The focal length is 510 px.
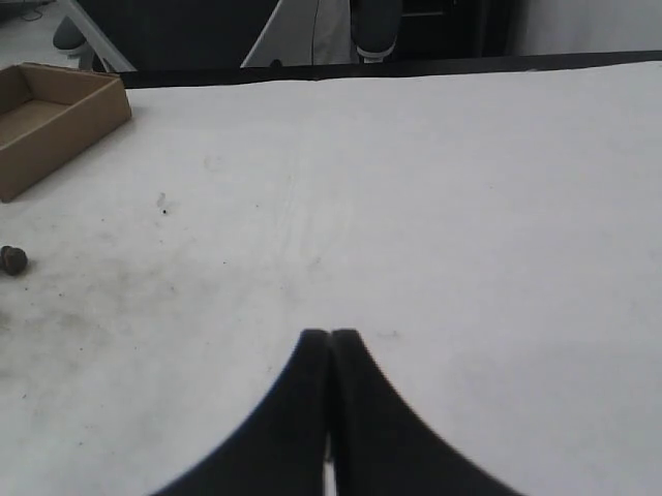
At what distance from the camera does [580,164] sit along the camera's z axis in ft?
1.31

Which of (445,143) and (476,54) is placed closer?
(445,143)

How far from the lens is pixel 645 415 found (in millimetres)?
243

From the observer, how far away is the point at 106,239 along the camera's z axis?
36.3 centimetres

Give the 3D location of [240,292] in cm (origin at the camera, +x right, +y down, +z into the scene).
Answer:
(-5.7, 4.2, 31.7)

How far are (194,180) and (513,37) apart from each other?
120.0cm

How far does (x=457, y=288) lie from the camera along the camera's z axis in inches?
12.18

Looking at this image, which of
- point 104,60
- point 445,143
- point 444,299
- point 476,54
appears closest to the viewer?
point 444,299

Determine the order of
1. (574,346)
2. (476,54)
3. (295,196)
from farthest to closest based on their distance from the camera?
(476,54) > (295,196) > (574,346)

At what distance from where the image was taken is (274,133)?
0.46 metres

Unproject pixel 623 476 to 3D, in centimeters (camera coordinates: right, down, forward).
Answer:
(12.8, 11.0, 22.3)

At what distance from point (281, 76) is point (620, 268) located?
40.6 cm

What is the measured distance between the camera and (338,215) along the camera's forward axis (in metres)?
0.37

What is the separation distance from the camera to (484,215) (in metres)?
0.36

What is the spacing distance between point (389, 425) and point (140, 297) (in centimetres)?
27.5

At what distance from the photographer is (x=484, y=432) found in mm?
241

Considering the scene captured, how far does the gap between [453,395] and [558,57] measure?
443 millimetres

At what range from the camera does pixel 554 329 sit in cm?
28.4

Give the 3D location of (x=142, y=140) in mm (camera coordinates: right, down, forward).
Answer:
(-173, -78, 466)

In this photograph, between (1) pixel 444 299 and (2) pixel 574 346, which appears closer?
(2) pixel 574 346

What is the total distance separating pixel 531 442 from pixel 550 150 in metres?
0.26

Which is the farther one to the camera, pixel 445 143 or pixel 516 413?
pixel 445 143

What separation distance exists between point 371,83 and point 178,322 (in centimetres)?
33.5
